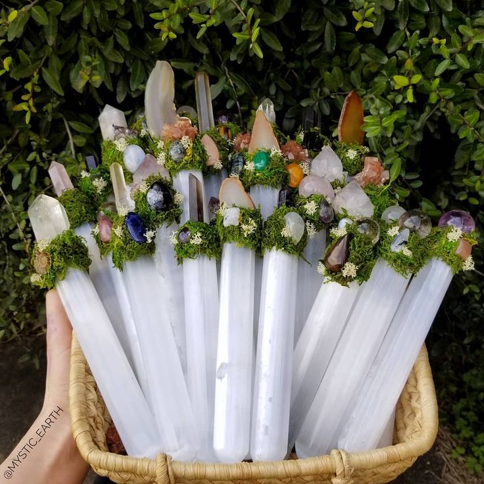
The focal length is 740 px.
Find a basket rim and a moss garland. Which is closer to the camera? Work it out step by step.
Basket rim: pixel (253, 467), depth ~ 51.1 cm
Moss garland: pixel (58, 258), depth ~ 58.6 cm
Depths: 51.1 < 58.6
Answer: basket rim
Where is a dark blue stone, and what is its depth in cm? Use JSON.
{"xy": [135, 227], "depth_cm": 57.7}
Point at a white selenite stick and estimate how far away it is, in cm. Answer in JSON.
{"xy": [99, 342], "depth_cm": 58.9}
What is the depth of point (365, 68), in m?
0.678
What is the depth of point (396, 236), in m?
0.576
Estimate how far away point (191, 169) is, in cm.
61.0
